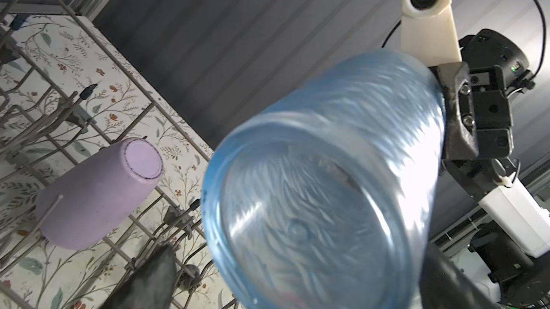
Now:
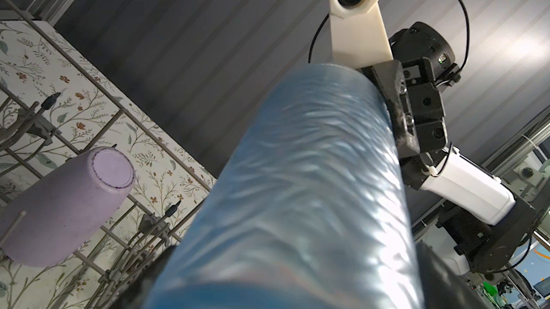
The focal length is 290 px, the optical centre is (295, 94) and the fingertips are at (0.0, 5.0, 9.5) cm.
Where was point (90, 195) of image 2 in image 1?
[121, 184]
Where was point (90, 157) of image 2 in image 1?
[122, 146]
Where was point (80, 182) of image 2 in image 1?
[113, 171]
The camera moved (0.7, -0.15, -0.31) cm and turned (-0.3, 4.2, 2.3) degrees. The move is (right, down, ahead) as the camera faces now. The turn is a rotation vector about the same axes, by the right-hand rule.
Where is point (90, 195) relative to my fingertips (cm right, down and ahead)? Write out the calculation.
Same point in image 1: (121, 184)
Lens distortion: small
Without the rotation = (121, 184) rotated by (0.3, -4.2, -2.3) degrees = (95, 194)
Parallax in x = 95 − 90 = 5 px, too small to triangulate
Estimated depth ≈ 26.8 cm
Right of the camera ≈ -19.0 cm
Down from the camera ≈ 8.8 cm
From the fingertips = (right, down, depth) − fingertips = (-19.0, 8.8, 26.8) − (0.0, 5.0, 9.5) = (-19.0, 3.8, 17.3) cm
If I closed now, would that point be between the fingertips? no
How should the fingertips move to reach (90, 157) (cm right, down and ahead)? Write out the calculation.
Same point in image 1: (122, 146)
Lens distortion: small
Without the rotation = (122, 146) rotated by (0.3, -4.2, -2.3) degrees = (94, 155)
Parallax in x = 94 − 90 = 4 px, too small to triangulate
Estimated depth ≈ 27.8 cm
Right of the camera ≈ -19.8 cm
Down from the camera ≈ 5.6 cm
From the fingertips = (right, down, depth) − fingertips = (-19.8, 5.6, 27.8) − (0.0, 5.0, 9.5) = (-19.8, 0.6, 18.3) cm
If I closed now, would that point be between the fingertips? no
